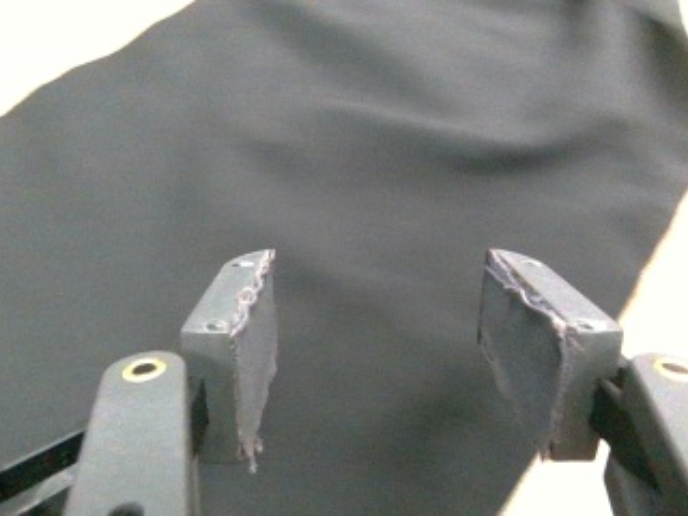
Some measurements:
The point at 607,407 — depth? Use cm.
6.7

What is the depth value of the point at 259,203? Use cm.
16.0

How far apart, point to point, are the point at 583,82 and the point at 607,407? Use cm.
16.3

